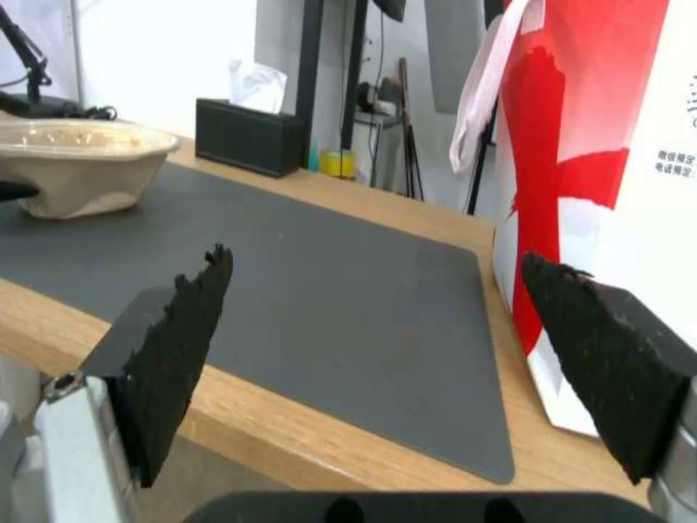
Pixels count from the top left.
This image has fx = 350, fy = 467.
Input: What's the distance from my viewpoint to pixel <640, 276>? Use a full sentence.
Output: Seen from the camera, pixel <640, 276> lies at a depth of 9.4 inches.
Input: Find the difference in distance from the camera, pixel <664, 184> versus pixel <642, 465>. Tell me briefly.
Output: Depth-wise, pixel <664, 184> exceeds pixel <642, 465> by 5.6 inches.
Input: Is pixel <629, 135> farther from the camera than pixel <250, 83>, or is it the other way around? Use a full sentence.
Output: Depth comparison of pixel <629, 135> and pixel <250, 83>: the farther is pixel <250, 83>.
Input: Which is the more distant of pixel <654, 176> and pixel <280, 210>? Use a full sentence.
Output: Of the pair pixel <654, 176> and pixel <280, 210>, the one farther out is pixel <280, 210>.
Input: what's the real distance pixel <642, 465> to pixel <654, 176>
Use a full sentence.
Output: Taking depth into account, pixel <642, 465> and pixel <654, 176> are 8.1 inches apart.
